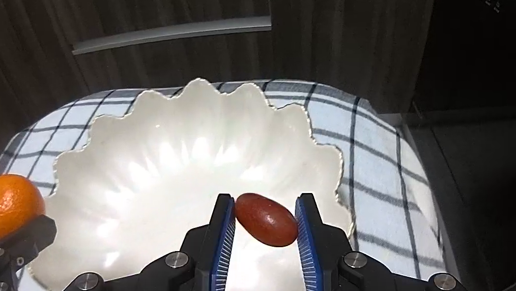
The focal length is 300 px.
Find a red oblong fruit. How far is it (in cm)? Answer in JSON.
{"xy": [267, 220], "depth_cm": 10.6}
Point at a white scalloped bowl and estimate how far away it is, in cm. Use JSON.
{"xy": [150, 173], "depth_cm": 31.7}
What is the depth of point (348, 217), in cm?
19.5
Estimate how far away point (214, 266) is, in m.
0.073
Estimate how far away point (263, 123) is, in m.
0.304
